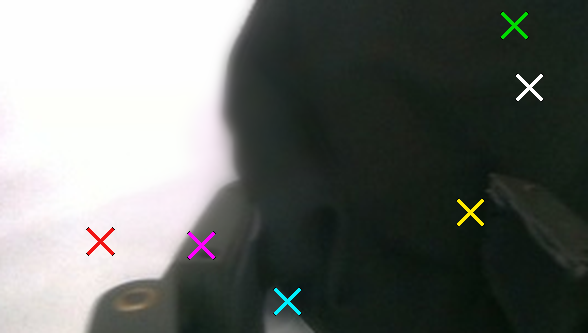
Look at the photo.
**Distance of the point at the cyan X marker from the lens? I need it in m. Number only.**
0.088

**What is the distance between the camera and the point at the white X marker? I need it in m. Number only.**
0.102

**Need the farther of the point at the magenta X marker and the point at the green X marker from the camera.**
point at the green X marker

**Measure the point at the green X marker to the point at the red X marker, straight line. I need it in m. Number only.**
0.107

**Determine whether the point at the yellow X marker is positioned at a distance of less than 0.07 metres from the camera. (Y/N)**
N

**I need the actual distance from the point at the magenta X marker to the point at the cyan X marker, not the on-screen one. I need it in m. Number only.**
0.023

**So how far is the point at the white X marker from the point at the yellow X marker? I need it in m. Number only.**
0.033

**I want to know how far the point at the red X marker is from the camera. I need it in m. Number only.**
0.109

